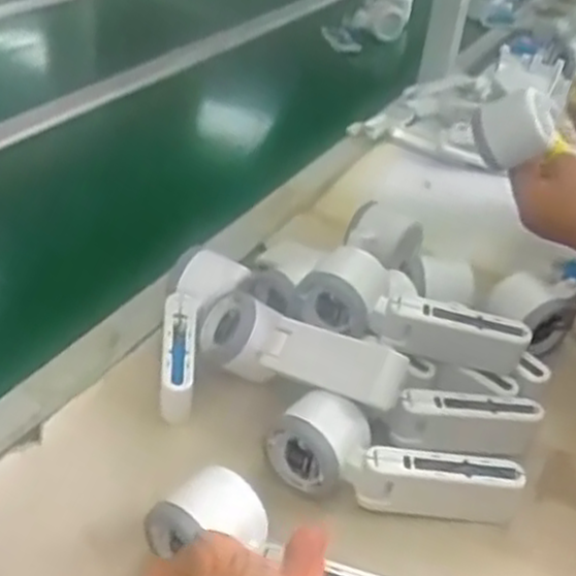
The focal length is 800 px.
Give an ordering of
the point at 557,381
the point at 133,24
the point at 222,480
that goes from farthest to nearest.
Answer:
the point at 133,24, the point at 557,381, the point at 222,480

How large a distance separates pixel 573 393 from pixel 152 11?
114.3 cm

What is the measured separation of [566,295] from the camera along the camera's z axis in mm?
673

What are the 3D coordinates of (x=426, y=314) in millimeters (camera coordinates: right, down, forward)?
(98, 19, 568)

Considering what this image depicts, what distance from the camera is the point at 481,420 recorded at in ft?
1.81

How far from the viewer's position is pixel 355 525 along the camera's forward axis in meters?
0.49

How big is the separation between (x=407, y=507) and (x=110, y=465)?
7.80 inches

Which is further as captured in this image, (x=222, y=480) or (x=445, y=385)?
(x=445, y=385)

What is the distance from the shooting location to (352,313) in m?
0.58

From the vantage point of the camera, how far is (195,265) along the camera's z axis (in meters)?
0.64

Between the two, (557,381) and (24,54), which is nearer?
(557,381)

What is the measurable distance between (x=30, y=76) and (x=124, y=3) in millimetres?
460

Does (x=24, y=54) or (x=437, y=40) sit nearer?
(x=437, y=40)

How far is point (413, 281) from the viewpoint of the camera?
66.2 centimetres

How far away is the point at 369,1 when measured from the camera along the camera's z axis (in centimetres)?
137.2

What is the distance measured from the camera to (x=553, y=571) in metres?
0.49

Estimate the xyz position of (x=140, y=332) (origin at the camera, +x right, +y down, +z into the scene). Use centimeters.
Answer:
(-11.6, 3.5, 62.3)

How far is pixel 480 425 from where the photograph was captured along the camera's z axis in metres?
0.56

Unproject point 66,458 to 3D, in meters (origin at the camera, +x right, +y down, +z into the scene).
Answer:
(-0.148, 0.114, 0.523)

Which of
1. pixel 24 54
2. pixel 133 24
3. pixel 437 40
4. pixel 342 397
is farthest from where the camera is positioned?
pixel 24 54

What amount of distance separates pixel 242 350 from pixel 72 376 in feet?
0.42

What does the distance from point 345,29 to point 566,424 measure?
90.0 centimetres
